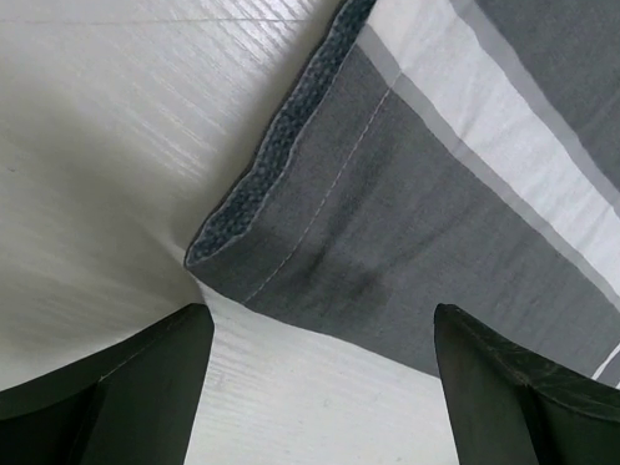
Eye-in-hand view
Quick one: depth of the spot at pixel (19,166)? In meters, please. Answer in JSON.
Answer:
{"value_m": 0.114}
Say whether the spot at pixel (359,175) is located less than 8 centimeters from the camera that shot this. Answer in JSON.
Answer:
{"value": false}
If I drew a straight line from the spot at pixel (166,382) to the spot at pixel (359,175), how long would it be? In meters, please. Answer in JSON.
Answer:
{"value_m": 0.082}
